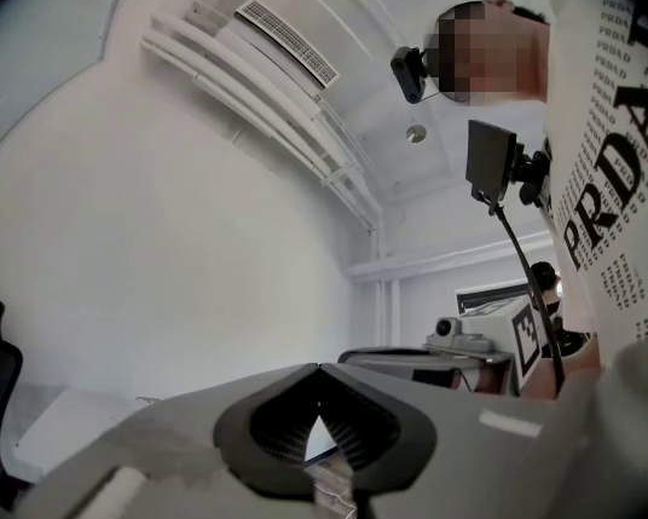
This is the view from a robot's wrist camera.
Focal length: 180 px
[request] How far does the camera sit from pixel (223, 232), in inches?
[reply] 43.2 in.
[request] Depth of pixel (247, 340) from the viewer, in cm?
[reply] 106.3 cm.
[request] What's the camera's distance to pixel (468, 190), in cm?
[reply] 184.3 cm.
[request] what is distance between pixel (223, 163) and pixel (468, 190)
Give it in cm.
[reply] 259.2 cm.
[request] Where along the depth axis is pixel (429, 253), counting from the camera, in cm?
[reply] 156.6 cm.
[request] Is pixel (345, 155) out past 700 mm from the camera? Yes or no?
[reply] Yes.
